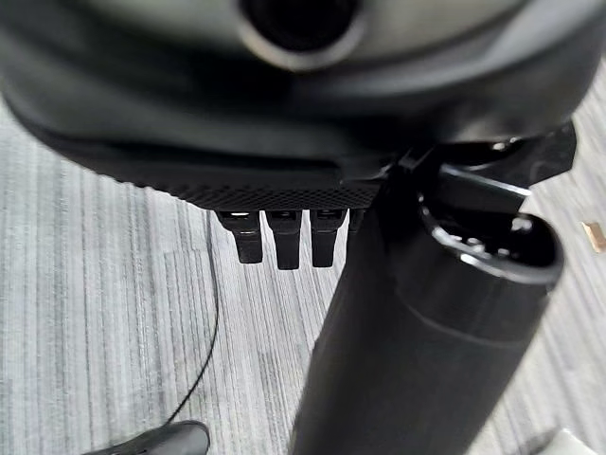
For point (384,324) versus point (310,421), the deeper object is point (310,421).
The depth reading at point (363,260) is 3.0 inches.
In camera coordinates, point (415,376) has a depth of 2.7 inches.
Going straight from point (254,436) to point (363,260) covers 25.8 inches.
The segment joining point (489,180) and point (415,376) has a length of 1.9 inches.
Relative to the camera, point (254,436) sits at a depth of 22.9 inches.
